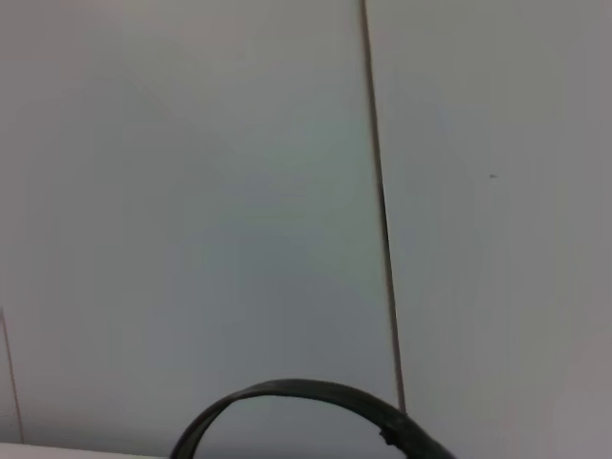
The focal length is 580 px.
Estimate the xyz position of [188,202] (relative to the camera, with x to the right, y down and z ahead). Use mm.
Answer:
(-102, -24, 476)

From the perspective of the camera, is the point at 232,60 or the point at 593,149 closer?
the point at 593,149

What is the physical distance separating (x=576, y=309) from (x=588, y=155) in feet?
0.32

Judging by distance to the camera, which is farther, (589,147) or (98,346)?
(98,346)

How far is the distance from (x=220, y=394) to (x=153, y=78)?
0.875 feet

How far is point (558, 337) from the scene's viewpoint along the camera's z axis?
38.3 cm

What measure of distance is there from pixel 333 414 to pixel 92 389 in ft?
0.78

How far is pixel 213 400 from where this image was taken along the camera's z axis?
0.49 m

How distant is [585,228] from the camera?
366mm

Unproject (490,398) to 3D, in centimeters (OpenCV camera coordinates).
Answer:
(12.3, 11.6, 40.4)

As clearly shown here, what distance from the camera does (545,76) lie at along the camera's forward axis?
358 millimetres

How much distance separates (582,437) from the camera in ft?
1.28

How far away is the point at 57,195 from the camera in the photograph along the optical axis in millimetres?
525

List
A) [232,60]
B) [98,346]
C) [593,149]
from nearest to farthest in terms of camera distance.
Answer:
[593,149], [232,60], [98,346]

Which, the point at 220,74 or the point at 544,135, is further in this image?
the point at 220,74

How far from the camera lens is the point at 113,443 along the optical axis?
1.786 ft

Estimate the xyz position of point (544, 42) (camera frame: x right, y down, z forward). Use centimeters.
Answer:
(14.1, -11.4, 35.5)

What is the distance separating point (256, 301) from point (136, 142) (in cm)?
16.8

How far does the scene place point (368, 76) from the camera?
40.0 centimetres

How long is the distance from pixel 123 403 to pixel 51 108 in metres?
0.27

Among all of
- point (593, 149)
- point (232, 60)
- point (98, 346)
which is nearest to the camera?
point (593, 149)

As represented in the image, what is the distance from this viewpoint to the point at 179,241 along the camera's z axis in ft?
1.60

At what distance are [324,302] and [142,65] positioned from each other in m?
0.24
